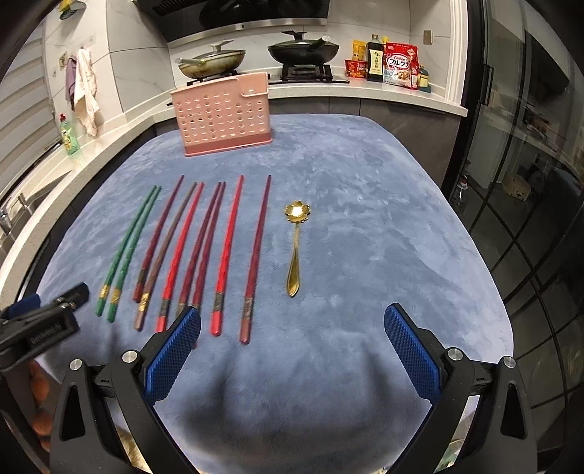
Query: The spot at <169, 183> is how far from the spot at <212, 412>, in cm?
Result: Approx. 34.6 centimeters.
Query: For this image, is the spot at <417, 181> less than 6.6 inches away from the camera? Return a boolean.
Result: False
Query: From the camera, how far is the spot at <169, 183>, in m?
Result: Approx. 0.335 meters.
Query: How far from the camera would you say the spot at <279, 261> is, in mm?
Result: Approx. 219 millimeters.
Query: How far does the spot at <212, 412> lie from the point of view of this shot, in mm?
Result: Approx. 125 millimeters.
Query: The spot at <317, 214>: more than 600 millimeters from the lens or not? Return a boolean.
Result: False
